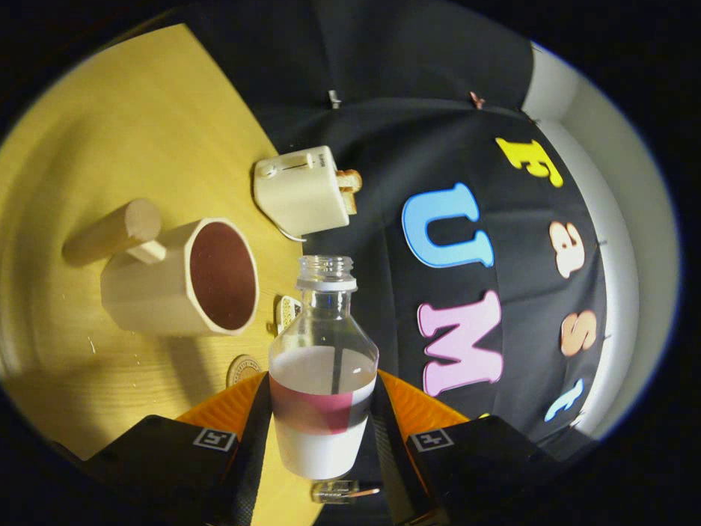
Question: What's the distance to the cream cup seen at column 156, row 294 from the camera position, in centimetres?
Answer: 10.1 centimetres

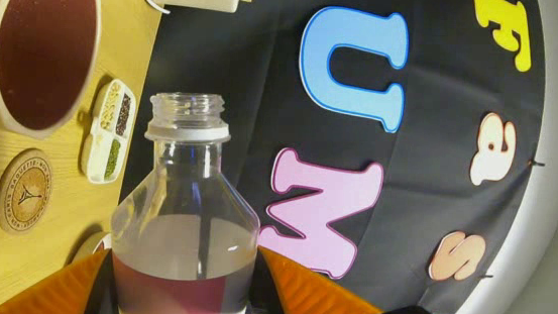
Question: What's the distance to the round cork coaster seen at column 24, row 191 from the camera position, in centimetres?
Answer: 21.8 centimetres

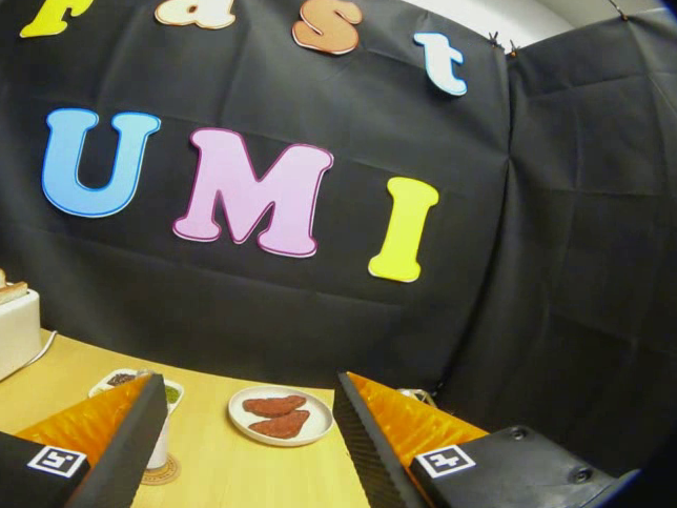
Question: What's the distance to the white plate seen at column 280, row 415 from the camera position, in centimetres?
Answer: 56.1 centimetres

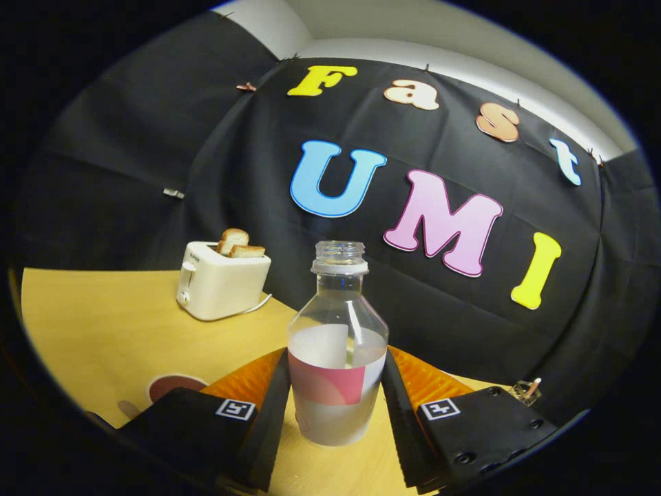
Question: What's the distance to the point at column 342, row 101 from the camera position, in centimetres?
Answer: 76.7 centimetres

